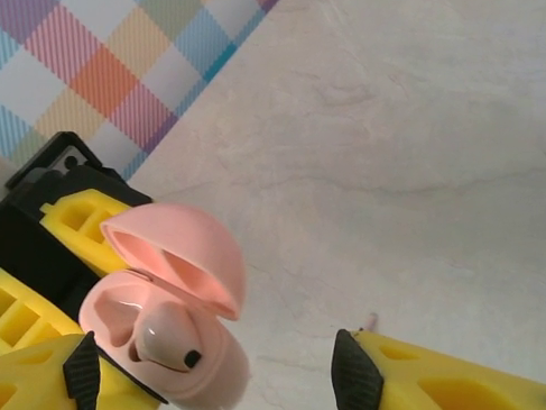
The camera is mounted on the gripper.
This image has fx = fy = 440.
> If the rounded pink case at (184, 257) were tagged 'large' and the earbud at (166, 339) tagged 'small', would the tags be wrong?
No
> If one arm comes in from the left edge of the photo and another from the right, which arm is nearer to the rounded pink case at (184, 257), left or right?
Left
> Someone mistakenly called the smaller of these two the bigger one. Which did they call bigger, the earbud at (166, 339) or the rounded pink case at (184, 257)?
The earbud
